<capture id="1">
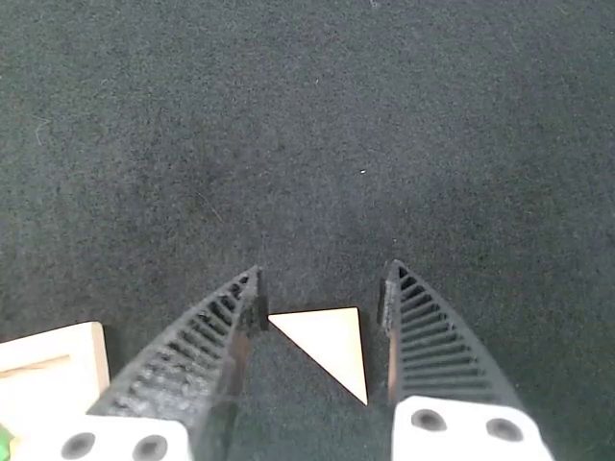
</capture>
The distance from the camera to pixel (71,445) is 2.9 inches.
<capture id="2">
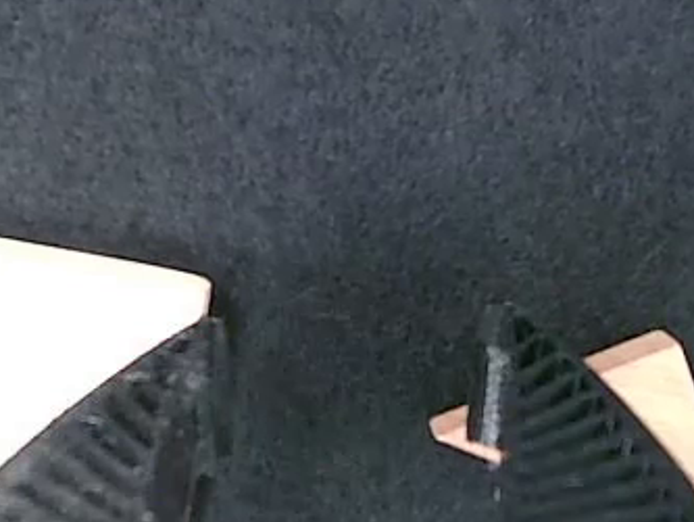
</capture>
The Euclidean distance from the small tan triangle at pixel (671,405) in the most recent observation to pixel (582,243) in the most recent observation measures 1.0 inches.
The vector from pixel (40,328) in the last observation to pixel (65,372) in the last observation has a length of 0.3 inches.
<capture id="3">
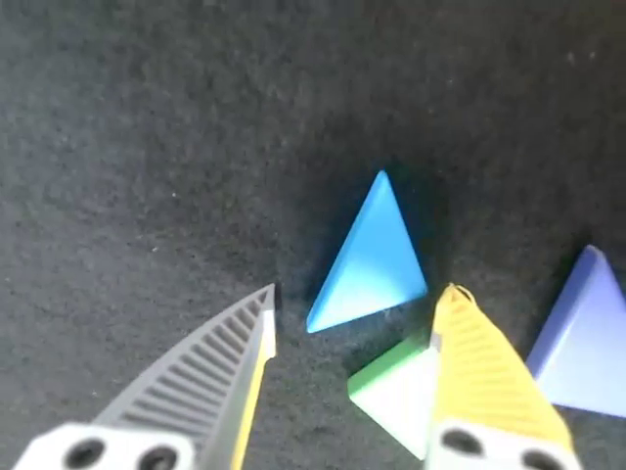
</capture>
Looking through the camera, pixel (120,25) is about 3.6 inches away.
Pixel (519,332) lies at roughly 4.7 inches from the camera.
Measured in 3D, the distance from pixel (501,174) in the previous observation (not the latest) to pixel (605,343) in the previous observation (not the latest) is 1.1 inches.
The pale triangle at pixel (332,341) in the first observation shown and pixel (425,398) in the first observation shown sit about 3.5 inches from each other.
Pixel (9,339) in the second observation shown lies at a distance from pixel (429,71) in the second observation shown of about 2.7 inches.
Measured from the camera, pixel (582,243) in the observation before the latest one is 5.3 inches away.
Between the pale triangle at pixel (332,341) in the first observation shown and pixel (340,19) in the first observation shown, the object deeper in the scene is pixel (340,19) in the first observation shown.
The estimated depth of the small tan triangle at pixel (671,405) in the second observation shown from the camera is 5.2 inches.
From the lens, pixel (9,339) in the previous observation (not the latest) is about 5.1 inches away.
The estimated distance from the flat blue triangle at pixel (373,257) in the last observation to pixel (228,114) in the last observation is 1.8 inches.
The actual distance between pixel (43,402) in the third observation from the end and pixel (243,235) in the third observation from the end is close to 3.9 inches.
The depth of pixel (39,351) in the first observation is 6.7 inches.
